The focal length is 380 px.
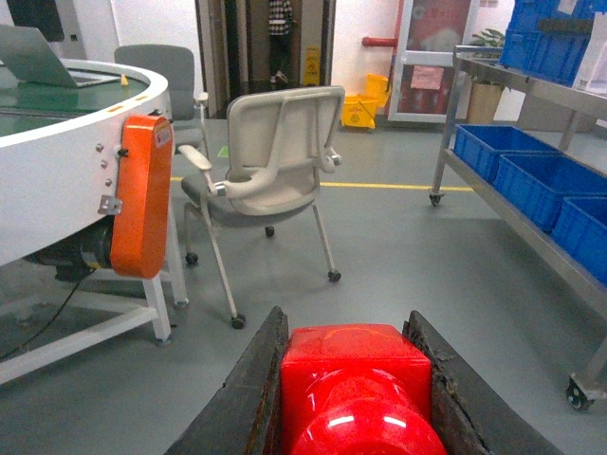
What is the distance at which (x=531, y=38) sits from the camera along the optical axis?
1673mm

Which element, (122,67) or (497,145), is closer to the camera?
(122,67)

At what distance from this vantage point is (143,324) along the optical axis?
4.843 feet

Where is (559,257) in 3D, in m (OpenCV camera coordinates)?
(0.869, 0.068, 1.302)

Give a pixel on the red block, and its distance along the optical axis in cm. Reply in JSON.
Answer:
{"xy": [355, 380], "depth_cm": 7.4}

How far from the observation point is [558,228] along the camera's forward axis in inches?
53.78

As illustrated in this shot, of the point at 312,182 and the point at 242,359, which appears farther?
the point at 312,182

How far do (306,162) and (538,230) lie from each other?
92.1 cm

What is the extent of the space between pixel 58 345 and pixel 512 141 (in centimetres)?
231.6

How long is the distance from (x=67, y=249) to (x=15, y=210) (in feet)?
0.853

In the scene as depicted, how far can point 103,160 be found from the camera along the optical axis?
0.942 metres

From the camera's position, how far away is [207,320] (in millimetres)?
1509

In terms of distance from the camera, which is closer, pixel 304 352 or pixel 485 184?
pixel 304 352

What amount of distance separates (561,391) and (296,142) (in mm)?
1230

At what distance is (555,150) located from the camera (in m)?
1.855

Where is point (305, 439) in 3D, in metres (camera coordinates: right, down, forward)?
(0.000, 0.034, 0.064)

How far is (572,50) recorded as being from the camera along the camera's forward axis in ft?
4.647

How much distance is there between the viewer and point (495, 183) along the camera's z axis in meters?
1.771
